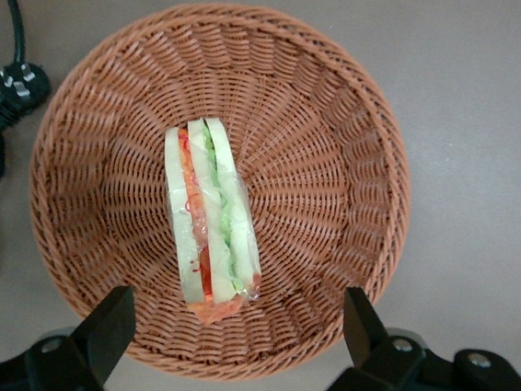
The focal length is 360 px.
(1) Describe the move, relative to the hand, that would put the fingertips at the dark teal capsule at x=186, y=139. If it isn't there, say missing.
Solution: missing
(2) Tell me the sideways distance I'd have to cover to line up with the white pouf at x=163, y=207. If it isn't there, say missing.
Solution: missing
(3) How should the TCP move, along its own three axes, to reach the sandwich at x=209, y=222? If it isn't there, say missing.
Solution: left by 1.0 inches, up by 0.5 inches, forward by 2.9 inches
